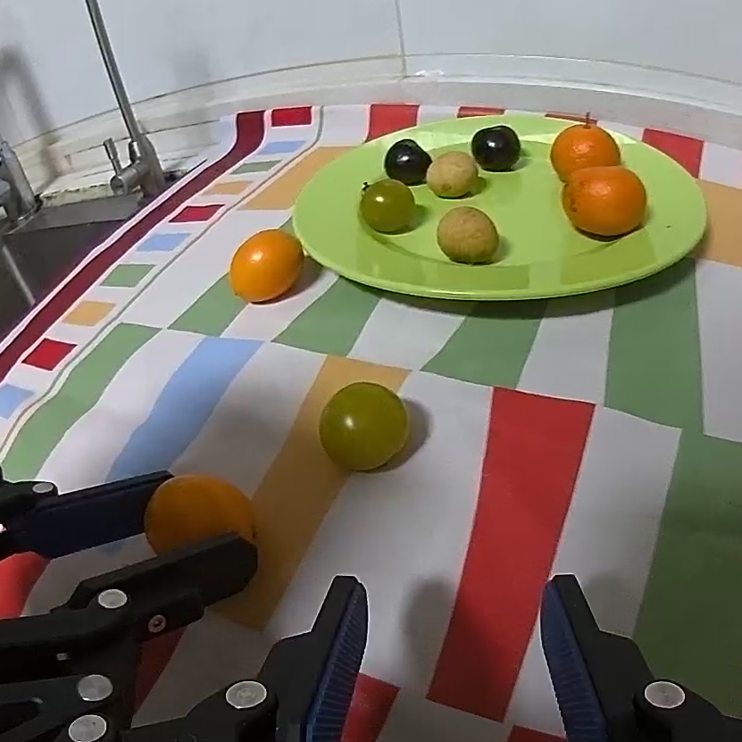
<question>Edge to edge, how wide is the green fruit seen at (363, 428), in centimeters?</question>
<answer>3 centimetres</answer>
<question>Which is the closer of the two, the green fruit seen at (363, 428) or the speckled tan round fruit seen at (468, 238)?</question>
<answer>The green fruit</answer>
<question>The speckled tan round fruit seen at (468, 238) to the plate seen at (546, 258), how far, in centimeters?</question>
<answer>4 centimetres</answer>
